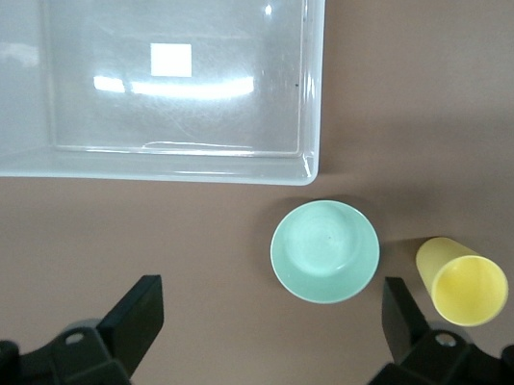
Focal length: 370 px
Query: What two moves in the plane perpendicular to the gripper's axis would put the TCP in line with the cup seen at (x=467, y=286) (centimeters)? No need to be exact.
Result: Go 21 cm right and 11 cm down.
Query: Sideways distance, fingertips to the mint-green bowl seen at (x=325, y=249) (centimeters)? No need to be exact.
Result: Something like 5 cm right.
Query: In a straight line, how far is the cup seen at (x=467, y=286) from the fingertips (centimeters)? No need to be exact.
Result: 34 cm, roughly.
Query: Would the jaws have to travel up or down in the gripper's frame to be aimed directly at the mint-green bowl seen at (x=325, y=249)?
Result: Go down.
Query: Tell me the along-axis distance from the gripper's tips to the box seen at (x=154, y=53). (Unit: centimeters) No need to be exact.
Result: Estimated 27 cm.
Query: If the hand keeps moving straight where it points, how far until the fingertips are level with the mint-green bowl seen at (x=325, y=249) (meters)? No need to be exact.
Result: Roughly 0.29 m.
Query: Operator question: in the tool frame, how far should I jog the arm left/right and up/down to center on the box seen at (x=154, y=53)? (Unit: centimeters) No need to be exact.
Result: Move 15 cm left and 16 cm up.
